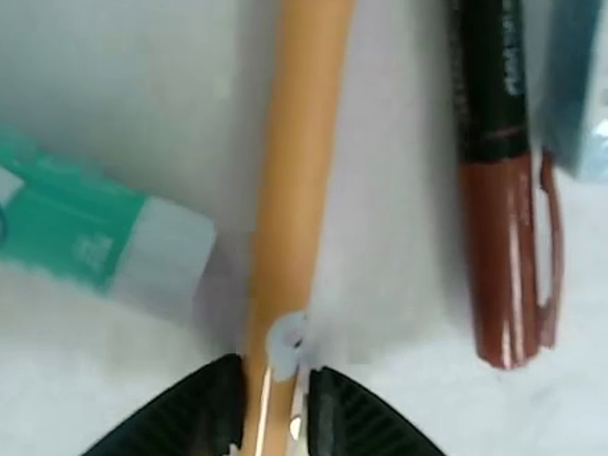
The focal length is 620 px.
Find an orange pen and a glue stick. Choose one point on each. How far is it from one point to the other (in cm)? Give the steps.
Orange pen: pixel (301, 151), depth ≈ 11.9 cm
Glue stick: pixel (17, 207), depth ≈ 10.7 cm
Gap in the image plane ≈ 5.0 cm
Depth gap = 11.9 - 10.7 = 1.2 cm
Distance = √(gap in the image plane² + depth gap²) = √(5.0² + 1.2²) = 5.1 cm
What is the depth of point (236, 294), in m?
0.139
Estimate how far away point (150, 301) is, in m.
0.116
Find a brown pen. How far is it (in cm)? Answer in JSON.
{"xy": [496, 151], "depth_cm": 12.0}
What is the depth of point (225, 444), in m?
0.124
